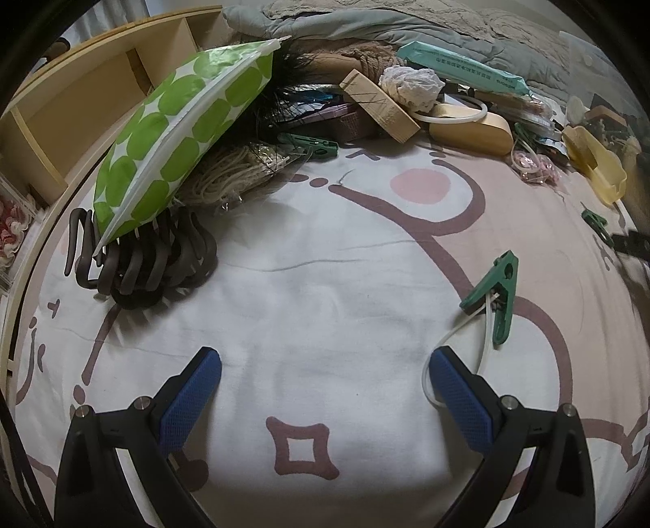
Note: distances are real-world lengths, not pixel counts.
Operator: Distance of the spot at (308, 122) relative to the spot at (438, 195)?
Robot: distance from the spot at (438, 195) to the spot at (308, 122) is roughly 13.2 centimeters
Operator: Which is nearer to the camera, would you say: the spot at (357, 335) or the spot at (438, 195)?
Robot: In the comparison between the spot at (357, 335) and the spot at (438, 195), the closer to the camera is the spot at (357, 335).
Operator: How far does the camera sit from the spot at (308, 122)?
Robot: The estimated depth of the spot at (308, 122) from the camera is 19.6 centimeters.
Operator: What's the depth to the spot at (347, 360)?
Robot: Seen from the camera, the spot at (347, 360) lies at a depth of 10.7 centimeters.
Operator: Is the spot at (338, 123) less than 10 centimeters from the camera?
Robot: nope
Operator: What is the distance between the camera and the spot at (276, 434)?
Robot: The distance between the lens and the spot at (276, 434) is 8.9 centimeters.
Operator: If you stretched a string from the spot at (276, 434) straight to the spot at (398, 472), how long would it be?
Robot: A straight line from the spot at (276, 434) to the spot at (398, 472) would be 5.4 centimeters long.
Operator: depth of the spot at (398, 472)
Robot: Along the camera's viewing axis, the spot at (398, 472) is 7.6 centimeters out.
